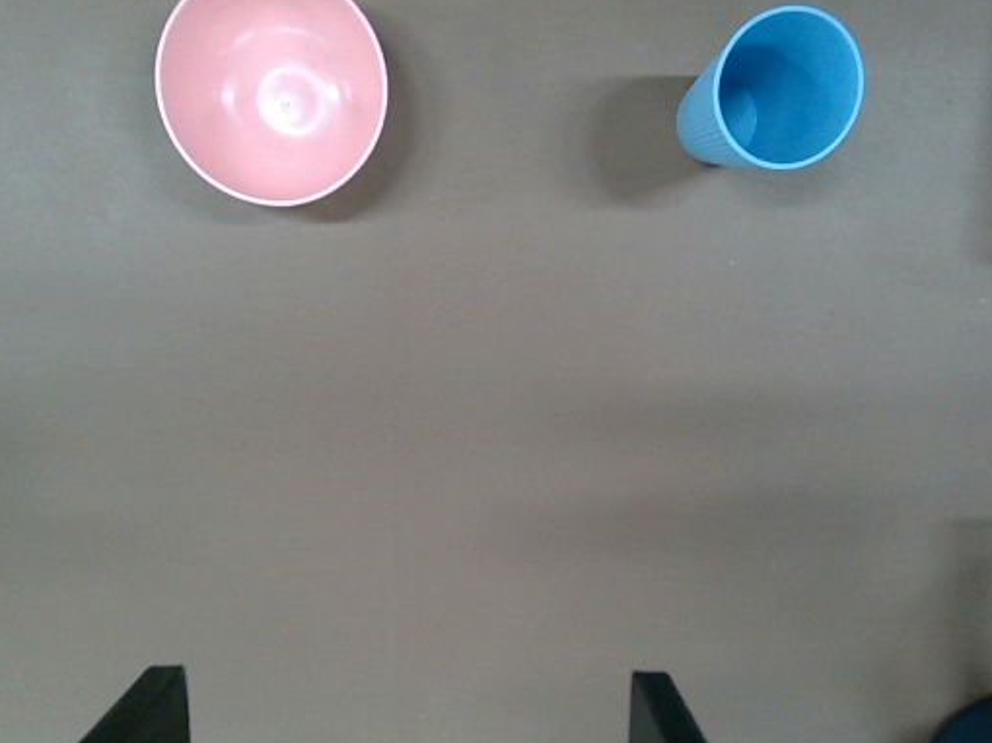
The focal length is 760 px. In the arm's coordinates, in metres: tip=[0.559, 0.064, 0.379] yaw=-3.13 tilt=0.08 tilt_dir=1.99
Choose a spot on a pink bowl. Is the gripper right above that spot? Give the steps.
Pink bowl: at (269, 69)
Spot straight below the gripper: (428, 400)
Offset right in the picture ~ -0.095 m
Offset up in the picture ~ 0.214 m
Picture right, in the arm's axes = (cos(yaw), sin(yaw)) = (cos(-3.13), sin(-3.13)) = (-1.000, -0.012)
Picture up, in the arm's axes = (-sin(yaw), cos(yaw)) = (0.012, -1.000)
Move = offset right * picture right + offset up * picture up = -0.095 * (-1.000, -0.012) + 0.214 * (0.012, -1.000) = (0.098, -0.213) m
Target = tip + move = (0.559, 0.064) + (0.098, -0.213) = (0.657, -0.149) m
Distance to move = sqrt(0.098**2 + (-0.213)**2) = 0.234 m
Lined up (within 0.02 m)? 0.234 >= 0.02, so no
